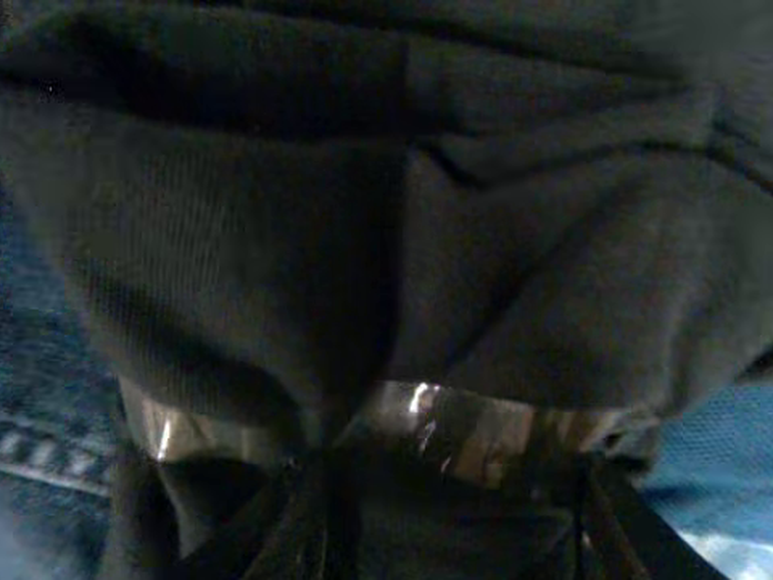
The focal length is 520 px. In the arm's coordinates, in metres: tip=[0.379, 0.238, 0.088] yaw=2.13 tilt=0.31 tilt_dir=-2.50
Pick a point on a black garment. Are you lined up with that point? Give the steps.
Black garment: at (506, 200)
Spot straight below the gripper: (419, 480)
Error right in the picture ≈ 0.014 m
Error up in the picture ≈ 0.049 m
Picture right, in the arm's axes = (cos(yaw), sin(yaw)) = (cos(2.13), sin(2.13)) = (-0.531, 0.848)
Picture up, in the arm's axes = (-sin(yaw), cos(yaw)) = (-0.848, -0.531)
Move = error right · picture right + error up · picture up = 0.014 · (-0.531, 0.848) + 0.049 · (-0.848, -0.531) = (-0.049, -0.014) m
New position = tip + move = (0.379, 0.238) + (-0.049, -0.014) = (0.330, 0.224) m
Distance to move = √((-0.049)² + (-0.014)²) = 0.051 m
Lined up (within 0.02 m)? 0.051 ≥ 0.02, so no
